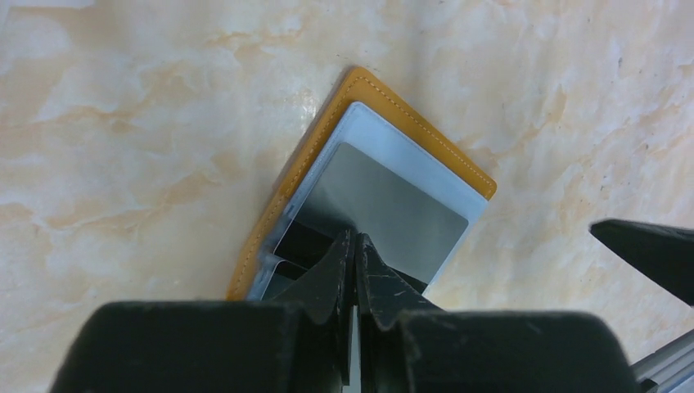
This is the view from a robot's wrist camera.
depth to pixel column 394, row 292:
3.3 in
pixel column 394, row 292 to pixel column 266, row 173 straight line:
2.9 in
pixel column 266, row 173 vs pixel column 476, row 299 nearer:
pixel column 266, row 173
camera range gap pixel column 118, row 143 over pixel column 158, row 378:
3.2 in
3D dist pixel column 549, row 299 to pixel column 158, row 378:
11.3 in
